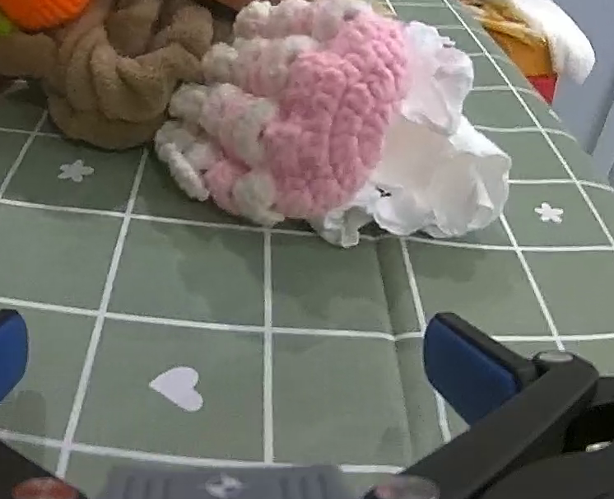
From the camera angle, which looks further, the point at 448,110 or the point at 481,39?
the point at 481,39

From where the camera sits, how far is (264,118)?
0.184 metres

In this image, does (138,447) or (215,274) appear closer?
(138,447)

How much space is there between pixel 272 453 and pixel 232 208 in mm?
86

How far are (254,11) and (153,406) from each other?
0.482ft

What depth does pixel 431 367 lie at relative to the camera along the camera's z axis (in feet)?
0.440

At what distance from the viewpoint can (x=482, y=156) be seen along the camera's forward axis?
20.9 cm

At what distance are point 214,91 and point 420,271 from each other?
0.095 meters

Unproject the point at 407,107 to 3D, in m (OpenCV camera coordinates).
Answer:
(0.033, -0.044, 0.192)

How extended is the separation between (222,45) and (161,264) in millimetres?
87

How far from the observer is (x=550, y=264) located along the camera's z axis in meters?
0.225

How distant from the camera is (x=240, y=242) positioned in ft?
0.686

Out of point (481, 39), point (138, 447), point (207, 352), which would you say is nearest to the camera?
point (138, 447)

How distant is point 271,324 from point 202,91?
91 millimetres

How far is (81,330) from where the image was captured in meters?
0.168

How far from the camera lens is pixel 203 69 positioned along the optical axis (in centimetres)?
21.9

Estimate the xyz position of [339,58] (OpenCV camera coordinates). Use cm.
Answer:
(1.0, -5.5, 17.5)

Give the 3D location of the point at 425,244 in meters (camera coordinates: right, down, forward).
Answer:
(0.043, -0.001, 0.223)

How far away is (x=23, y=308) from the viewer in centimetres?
16.9

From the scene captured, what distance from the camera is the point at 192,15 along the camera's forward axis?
22.7 centimetres

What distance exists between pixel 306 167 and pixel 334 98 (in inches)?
0.88

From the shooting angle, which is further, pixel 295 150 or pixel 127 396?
pixel 295 150

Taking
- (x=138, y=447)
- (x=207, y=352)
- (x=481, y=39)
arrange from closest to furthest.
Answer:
(x=138, y=447), (x=207, y=352), (x=481, y=39)
